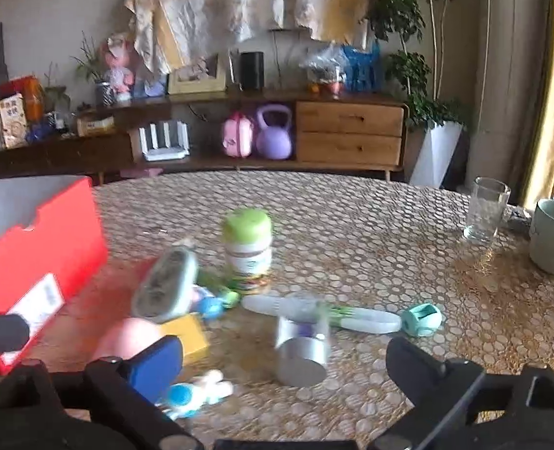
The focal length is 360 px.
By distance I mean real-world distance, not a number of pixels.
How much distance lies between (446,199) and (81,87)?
1.96 m

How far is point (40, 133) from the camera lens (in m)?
1.72

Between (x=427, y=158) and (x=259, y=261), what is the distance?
1.49m

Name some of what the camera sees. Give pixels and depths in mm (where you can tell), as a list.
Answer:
- glass [485, 208]
- wooden sideboard [350, 119]: 1507 mm
- silver-capped tube [302, 352]: 229 mm

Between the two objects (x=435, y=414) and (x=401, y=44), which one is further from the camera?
(x=401, y=44)

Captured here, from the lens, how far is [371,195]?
0.50 metres

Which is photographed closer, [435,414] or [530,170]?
[435,414]

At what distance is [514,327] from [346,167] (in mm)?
1365

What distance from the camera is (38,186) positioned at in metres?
0.36

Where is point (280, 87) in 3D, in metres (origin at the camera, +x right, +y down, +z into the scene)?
(0.014, -0.703, 1.755)

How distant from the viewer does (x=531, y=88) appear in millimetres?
1201

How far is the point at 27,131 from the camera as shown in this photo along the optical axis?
5.727 ft

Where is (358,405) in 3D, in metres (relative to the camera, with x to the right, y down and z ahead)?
(0.055, 0.121, 0.218)

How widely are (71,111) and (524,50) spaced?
7.523ft

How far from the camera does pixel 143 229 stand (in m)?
0.42

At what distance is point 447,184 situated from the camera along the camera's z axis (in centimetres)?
170.0

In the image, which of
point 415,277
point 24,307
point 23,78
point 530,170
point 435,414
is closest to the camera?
point 435,414

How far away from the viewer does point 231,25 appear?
150.0 centimetres
